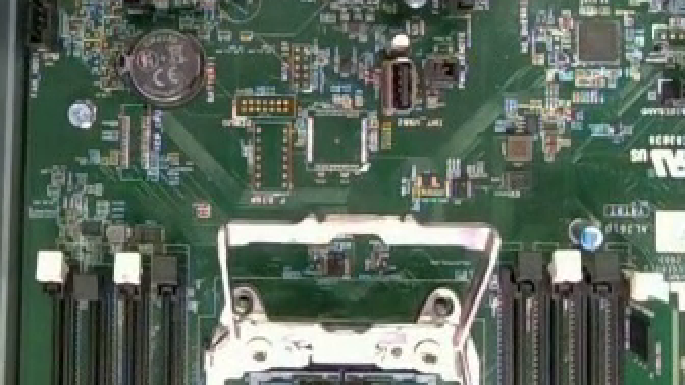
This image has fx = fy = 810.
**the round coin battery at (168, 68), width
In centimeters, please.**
2.3 centimeters, roughly.

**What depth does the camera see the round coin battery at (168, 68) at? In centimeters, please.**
I'd say 22.5 centimeters.

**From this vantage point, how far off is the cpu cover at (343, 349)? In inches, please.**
That's 8.6 inches.

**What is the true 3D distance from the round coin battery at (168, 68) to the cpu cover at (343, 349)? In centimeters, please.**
Estimated: 9.0 centimeters.

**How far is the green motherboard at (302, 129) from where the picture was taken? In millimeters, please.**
Roughly 229 millimeters.

